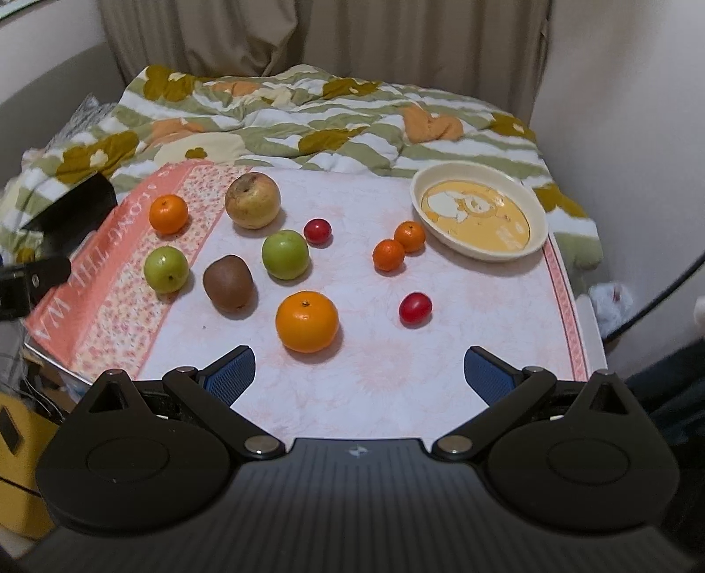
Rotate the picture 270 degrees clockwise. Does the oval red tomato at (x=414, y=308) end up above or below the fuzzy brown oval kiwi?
above
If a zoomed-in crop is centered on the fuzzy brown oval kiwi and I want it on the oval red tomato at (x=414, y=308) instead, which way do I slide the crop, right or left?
right
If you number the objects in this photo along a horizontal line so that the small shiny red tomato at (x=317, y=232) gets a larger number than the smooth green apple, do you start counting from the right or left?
left
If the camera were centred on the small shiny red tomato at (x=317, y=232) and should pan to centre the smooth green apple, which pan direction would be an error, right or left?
right
